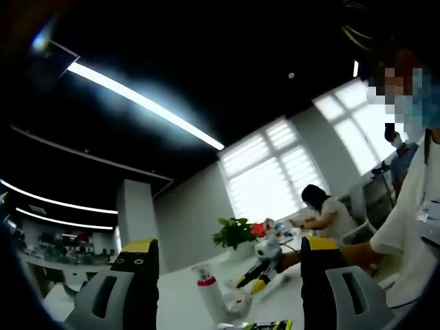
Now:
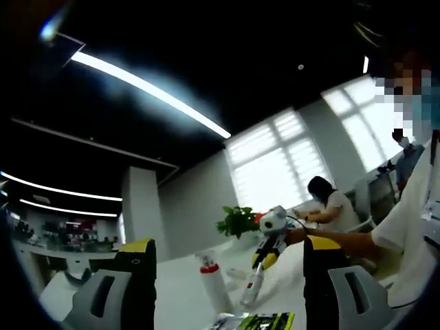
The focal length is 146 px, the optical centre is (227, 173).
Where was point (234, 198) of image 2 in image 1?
[229, 209]
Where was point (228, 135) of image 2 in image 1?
[221, 147]
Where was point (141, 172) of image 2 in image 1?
[136, 185]
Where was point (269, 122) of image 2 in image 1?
[261, 131]
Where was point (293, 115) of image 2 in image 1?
[286, 124]
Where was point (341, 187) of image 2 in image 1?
[335, 193]
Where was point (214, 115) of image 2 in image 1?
[207, 127]
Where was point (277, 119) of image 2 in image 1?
[269, 129]
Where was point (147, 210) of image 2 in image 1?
[143, 223]
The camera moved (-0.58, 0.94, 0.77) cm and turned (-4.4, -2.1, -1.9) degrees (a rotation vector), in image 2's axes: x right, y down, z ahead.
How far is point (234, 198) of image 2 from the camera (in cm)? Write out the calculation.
Match in image 1: (229, 209)
Lens distortion: small
With the camera's turn undone = (229, 209) rotated by (4.4, 2.1, 1.9) degrees = (233, 197)
Shift in x = 233 - 234 = -1 px, too small to triangulate
Depth ~ 277.7 cm
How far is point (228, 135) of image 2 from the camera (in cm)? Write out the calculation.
Match in image 1: (221, 147)
Lens distortion: small
With the camera's turn undone = (221, 147) rotated by (4.4, 2.1, 1.9) degrees = (227, 135)
Shift in x = 227 - 228 = -1 px, too small to triangulate
Depth ~ 275.8 cm
